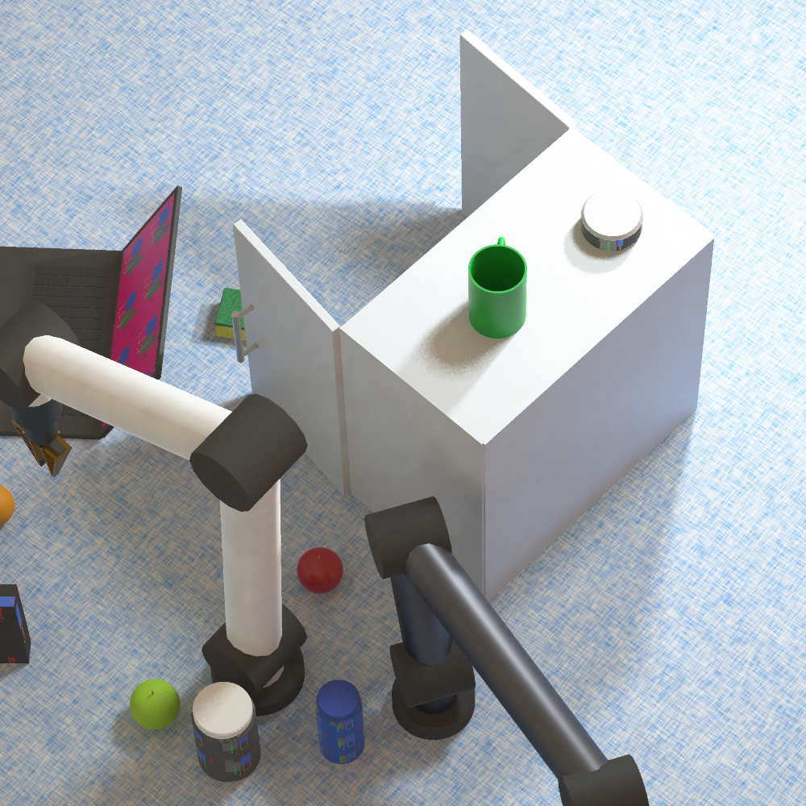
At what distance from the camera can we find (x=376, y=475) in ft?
15.641

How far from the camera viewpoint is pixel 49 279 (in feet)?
16.688

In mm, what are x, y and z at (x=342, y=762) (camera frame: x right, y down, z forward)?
(-85, 501, 4658)

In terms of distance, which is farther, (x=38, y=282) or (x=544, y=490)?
(x=38, y=282)

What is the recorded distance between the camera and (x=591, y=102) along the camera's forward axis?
525.4cm

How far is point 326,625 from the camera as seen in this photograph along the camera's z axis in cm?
478.1

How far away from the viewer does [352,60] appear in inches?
208.96

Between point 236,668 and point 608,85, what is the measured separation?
122.4cm

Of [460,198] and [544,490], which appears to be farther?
[460,198]

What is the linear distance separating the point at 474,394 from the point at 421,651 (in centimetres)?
37.4

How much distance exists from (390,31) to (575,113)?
1.098ft

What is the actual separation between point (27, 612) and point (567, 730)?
2.903 ft

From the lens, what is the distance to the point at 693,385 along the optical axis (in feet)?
16.024

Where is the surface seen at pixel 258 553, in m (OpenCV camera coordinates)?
(-0.187, 0.195, 4.332)

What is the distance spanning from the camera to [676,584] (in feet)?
15.760

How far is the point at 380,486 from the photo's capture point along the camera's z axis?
4785 mm

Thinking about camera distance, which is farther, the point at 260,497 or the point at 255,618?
the point at 255,618

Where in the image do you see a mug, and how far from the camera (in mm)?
[497,290], 4532 mm
